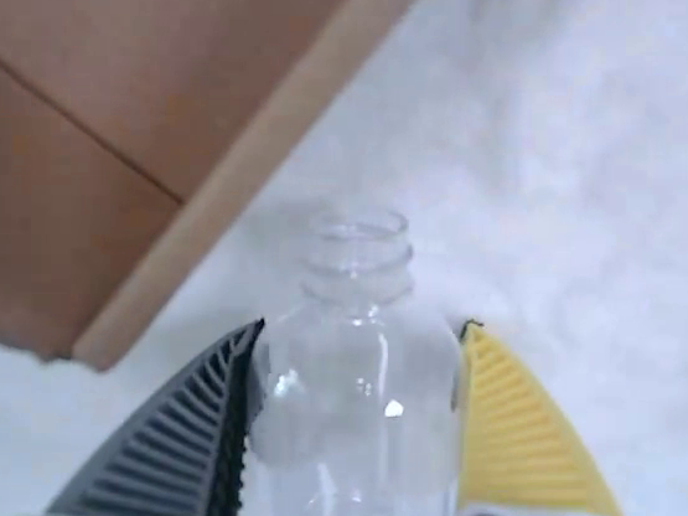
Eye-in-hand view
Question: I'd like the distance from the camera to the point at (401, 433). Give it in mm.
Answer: It's about 102 millimeters away.

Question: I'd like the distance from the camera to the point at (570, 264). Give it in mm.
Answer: It's about 119 millimeters away.

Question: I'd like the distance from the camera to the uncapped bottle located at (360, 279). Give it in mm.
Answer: It's about 110 millimeters away.

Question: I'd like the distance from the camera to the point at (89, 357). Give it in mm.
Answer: It's about 64 millimeters away.

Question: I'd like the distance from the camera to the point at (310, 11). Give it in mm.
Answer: It's about 100 millimeters away.

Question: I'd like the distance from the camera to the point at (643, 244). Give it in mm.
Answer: It's about 117 millimeters away.

